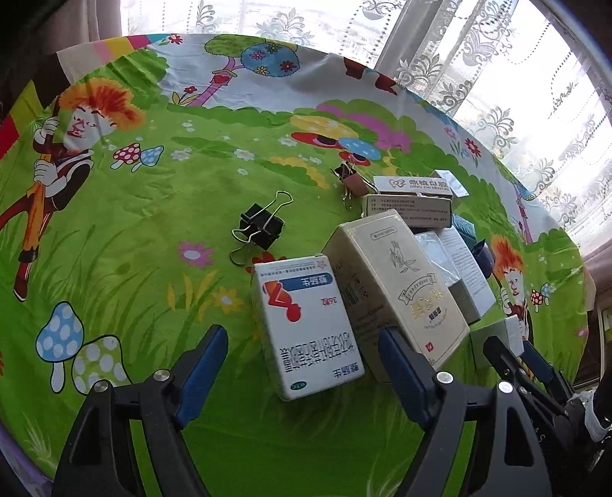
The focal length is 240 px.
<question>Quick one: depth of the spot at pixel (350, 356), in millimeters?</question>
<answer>105 mm</answer>
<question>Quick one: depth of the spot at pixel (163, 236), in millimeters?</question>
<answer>149 mm</answer>
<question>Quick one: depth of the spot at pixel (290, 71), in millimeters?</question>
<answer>285 mm</answer>
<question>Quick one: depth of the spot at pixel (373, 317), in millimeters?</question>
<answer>123 mm</answer>
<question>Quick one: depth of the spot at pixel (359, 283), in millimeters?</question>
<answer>125 mm</answer>
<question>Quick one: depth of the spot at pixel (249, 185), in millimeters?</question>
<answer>187 mm</answer>
